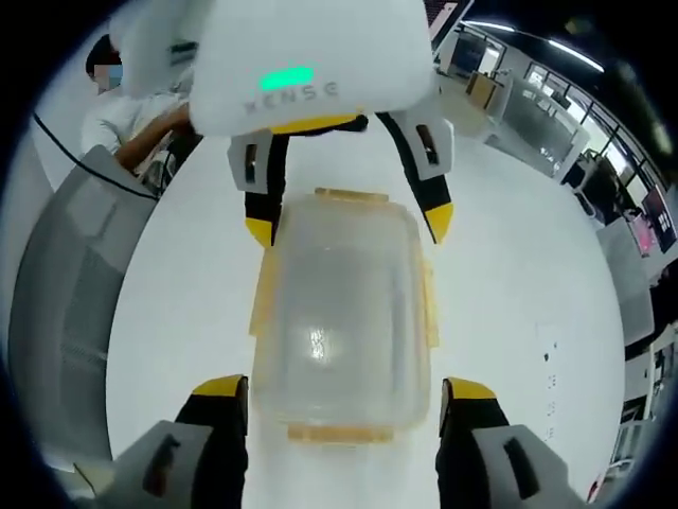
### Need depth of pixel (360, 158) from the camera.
31.7cm.

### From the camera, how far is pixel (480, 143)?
41.4cm.

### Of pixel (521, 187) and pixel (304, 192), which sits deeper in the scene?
Pixel (521, 187).

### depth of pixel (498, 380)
18.3cm.

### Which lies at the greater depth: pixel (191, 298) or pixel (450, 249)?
Pixel (450, 249).

